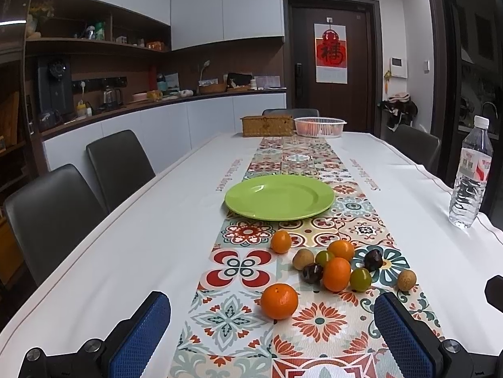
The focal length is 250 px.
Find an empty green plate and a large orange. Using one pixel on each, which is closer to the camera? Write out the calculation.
Empty green plate: at (279, 196), depth ≈ 51.6 cm
Large orange: at (279, 300), depth ≈ 24.1 cm
Depths: 24.1 < 51.6
Answer: large orange
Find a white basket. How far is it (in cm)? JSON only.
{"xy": [319, 127], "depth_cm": 108.2}
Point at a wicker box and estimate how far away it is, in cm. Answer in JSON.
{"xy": [267, 126], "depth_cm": 115.5}
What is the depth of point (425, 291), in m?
0.27
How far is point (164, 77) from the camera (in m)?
2.03
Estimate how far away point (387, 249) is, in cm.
35.2
